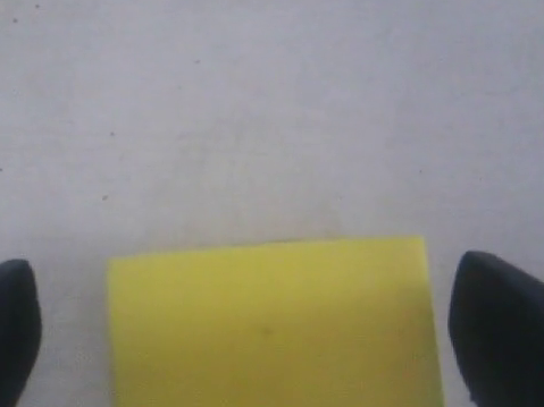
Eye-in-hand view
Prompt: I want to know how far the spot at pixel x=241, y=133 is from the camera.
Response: 6.4 in.

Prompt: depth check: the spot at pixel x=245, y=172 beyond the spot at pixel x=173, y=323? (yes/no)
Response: Yes.

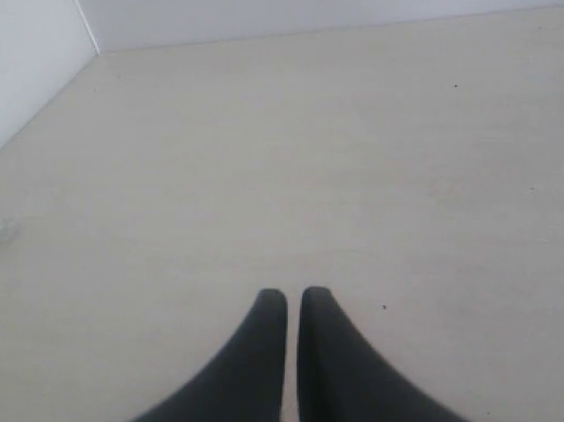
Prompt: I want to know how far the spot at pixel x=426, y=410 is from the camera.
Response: 2.8 in.

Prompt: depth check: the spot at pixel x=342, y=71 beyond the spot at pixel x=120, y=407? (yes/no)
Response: Yes.

